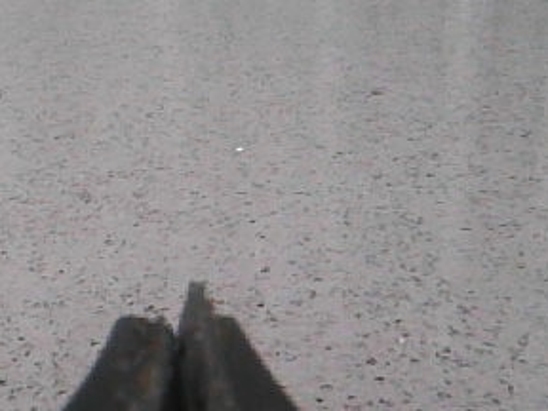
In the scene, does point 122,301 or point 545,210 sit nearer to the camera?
point 122,301

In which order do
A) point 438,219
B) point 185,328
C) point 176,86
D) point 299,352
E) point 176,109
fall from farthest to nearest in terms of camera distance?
point 176,86, point 176,109, point 438,219, point 299,352, point 185,328

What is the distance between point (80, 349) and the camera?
0.855ft

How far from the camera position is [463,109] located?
1.363 feet

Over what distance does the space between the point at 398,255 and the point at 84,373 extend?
0.110 m

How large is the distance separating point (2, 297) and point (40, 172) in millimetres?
92

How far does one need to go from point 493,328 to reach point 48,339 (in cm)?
12.5

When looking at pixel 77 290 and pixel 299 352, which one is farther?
pixel 77 290

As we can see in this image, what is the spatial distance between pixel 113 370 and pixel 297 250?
208mm

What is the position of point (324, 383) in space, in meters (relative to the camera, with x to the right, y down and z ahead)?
(0.013, 0.046, 0.248)

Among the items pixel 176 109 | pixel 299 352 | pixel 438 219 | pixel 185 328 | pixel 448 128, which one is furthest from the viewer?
pixel 176 109

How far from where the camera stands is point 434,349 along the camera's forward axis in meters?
0.261

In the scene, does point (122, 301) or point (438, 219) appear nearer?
point (122, 301)

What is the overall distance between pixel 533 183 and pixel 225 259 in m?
0.121

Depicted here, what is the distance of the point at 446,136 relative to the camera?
0.390 meters

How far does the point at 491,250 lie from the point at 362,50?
209mm

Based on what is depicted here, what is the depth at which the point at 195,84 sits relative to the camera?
455 mm

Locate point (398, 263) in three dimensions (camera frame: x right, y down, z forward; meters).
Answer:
(0.039, 0.018, 0.301)

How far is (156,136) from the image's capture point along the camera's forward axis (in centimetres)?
39.7

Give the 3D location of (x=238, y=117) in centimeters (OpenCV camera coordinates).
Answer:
(-1.6, -3.9, 41.5)

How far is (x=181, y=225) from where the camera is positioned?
0.324 m

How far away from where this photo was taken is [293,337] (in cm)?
26.6

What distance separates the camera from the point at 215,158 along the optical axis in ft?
1.227
